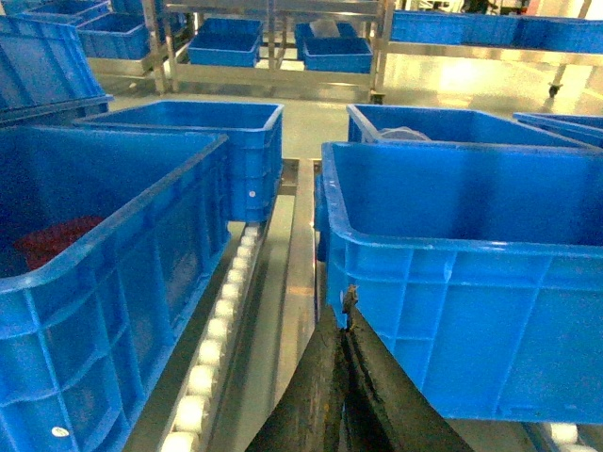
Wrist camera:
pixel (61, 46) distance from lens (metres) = 0.829
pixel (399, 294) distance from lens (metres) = 0.259
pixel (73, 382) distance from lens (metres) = 0.225
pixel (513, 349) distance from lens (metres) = 0.284
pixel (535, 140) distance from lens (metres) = 0.750
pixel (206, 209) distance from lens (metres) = 0.476
